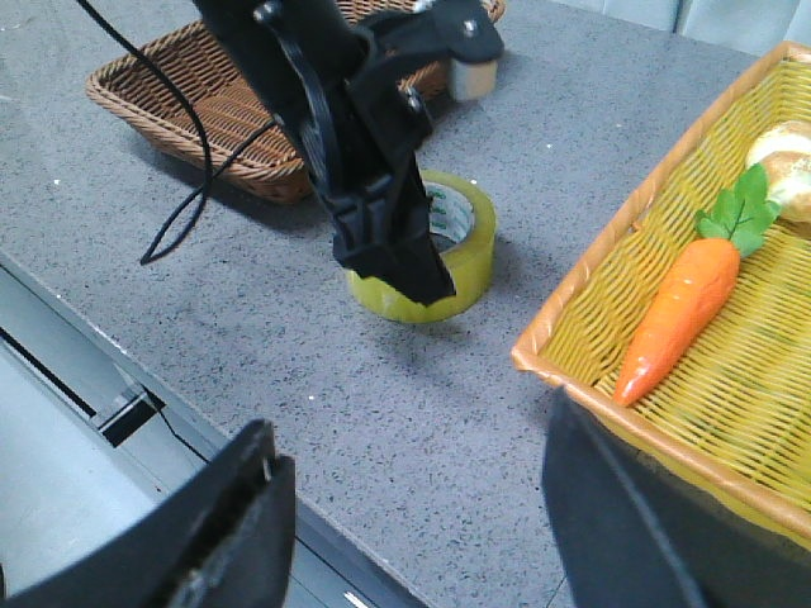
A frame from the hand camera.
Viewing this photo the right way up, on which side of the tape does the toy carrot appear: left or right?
Right
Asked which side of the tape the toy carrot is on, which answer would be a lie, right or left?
Left
